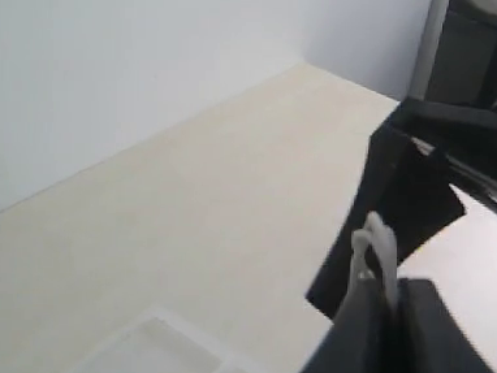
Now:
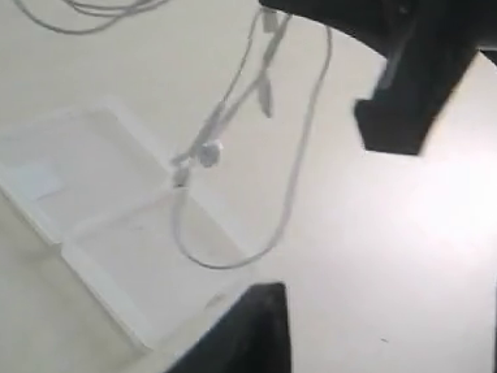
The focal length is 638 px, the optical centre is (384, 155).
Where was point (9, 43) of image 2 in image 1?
[66, 288]
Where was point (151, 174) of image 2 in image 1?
[205, 365]
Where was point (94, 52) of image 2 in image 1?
[136, 270]
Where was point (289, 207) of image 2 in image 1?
hidden
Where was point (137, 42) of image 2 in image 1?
[171, 247]
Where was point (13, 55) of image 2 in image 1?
[71, 298]
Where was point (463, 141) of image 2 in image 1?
[487, 230]
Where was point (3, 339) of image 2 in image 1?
out of view
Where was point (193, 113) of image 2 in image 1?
[231, 295]
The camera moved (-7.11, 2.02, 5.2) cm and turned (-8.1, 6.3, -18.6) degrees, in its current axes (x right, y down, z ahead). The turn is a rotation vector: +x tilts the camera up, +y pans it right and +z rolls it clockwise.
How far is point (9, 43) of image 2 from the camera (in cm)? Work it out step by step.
Same point in image 1: (66, 288)
Lens distortion: too large to triangulate
Depth ≈ 51.0 cm
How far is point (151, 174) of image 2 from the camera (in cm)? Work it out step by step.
Same point in image 1: (205, 365)
Lens distortion: small
Without the rotation = (205, 365) rotated by (8.1, -6.3, 18.6) degrees = (89, 198)
Disparity in x = 89 − 151 = -62 px
Pixels from centre = 89 − 384 = -295 px
Depth = (focal length × move right − pixels from centre × move ahead) / disparity = (638 × (-7.11) − (-295) × 5.2) / (-62) = (-4536.18 − (-1534)) / (-62) = -3002.18 / (-62) = 48.4 cm
